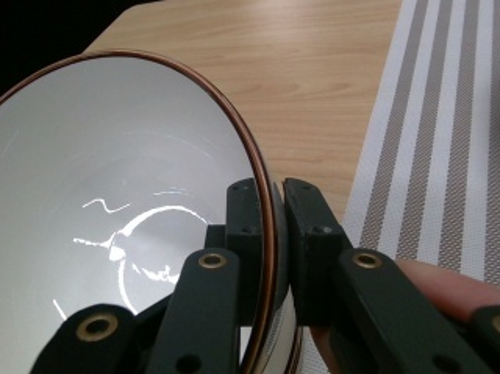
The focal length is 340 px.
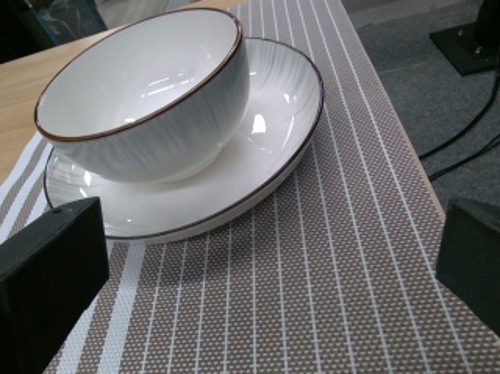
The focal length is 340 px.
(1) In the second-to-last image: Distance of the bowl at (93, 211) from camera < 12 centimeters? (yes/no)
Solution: No
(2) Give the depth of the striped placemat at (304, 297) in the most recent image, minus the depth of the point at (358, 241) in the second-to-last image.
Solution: -7.4 centimeters
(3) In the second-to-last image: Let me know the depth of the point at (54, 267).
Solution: About 18.1 centimeters
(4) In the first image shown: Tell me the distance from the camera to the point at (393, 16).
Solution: About 36.9 centimeters
